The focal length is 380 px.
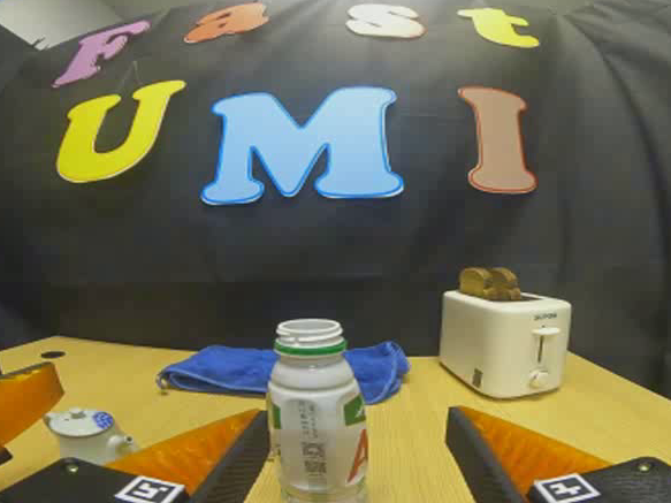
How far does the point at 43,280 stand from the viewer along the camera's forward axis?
27.35 inches

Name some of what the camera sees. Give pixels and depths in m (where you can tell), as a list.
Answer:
- water bottle [317,421]
- white toaster [505,343]: 0.433 m

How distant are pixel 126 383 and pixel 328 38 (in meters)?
0.90

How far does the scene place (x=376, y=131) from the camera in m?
0.72

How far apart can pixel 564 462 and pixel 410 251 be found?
63.1 centimetres

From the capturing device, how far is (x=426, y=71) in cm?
73.6

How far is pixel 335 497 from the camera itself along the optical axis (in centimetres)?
20.5

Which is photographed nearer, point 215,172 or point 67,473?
point 67,473

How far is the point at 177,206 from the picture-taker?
0.73 meters

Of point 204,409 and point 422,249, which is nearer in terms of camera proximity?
point 204,409

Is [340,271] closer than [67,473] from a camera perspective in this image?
No

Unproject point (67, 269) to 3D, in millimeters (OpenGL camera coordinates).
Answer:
(-627, -18, -721)

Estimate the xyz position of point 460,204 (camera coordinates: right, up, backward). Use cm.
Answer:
(24.3, 11.1, -70.9)

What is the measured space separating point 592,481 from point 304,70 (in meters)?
0.87

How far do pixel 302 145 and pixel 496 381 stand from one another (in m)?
0.58

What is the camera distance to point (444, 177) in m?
0.71

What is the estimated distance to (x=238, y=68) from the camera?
2.483 ft

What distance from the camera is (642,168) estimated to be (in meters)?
0.70
